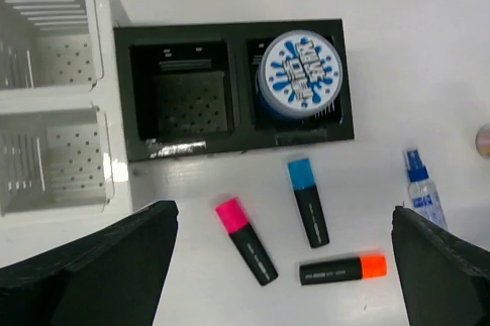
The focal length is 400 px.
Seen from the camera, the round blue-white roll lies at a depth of 12 inches.
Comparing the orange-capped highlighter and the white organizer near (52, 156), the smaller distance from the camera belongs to the white organizer.
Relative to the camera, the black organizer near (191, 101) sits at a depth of 16 inches.
